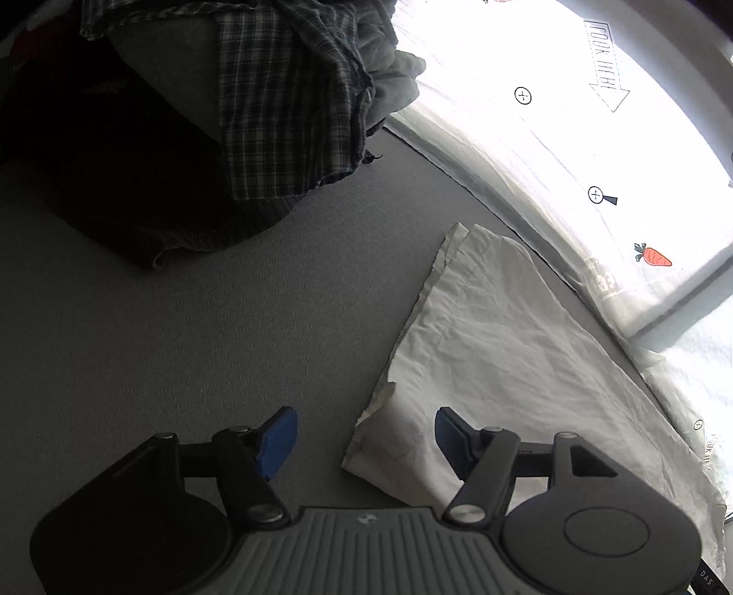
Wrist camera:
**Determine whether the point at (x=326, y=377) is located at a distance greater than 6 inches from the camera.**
Yes

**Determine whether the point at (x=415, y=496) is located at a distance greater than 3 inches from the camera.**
Yes

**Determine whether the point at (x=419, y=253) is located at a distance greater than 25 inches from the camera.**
No

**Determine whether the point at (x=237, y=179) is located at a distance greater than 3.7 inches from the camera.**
Yes

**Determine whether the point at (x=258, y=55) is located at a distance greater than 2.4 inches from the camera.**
Yes

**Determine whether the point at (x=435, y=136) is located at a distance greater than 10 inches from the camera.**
Yes

